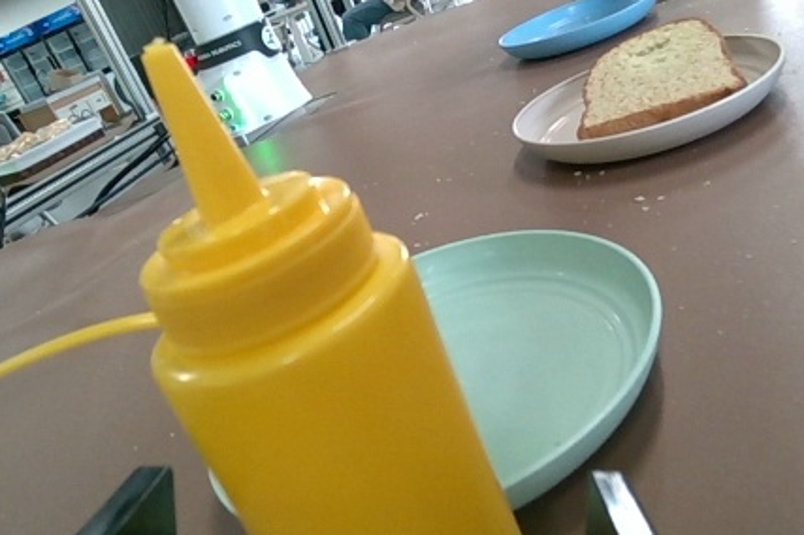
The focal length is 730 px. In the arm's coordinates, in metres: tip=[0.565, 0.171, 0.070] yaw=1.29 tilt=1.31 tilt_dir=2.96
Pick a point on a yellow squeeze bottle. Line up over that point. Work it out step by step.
Yellow squeeze bottle: pixel (337, 409)
Spot straight below the gripper: below the picture
Offset right in the picture ≈ 0.015 m
Offset up in the picture ≈ -0.037 m (measured in the arm's xy plane; from this camera angle, the point appears above the landing spot)
Picture right, in the arm's axes = (cos(yaw), sin(yaw)) = (cos(1.29), sin(1.29)) = (0.277, 0.961)
Picture up, in the arm's axes = (-sin(yaw), cos(yaw)) = (-0.961, 0.277)
Move = offset right * picture right + offset up * picture up = 0.015 * (0.277, 0.961) + (-0.037) * (-0.961, 0.277) = (0.040, 0.004) m
Target = tip + move = (0.565, 0.171) + (0.040, 0.004) = (0.605, 0.175) m
Length of the move = sqrt(0.040^2 + 0.004^2) = 0.040 m
Lined up before the move (within 0.02 m)? 0.040 >= 0.02, so no
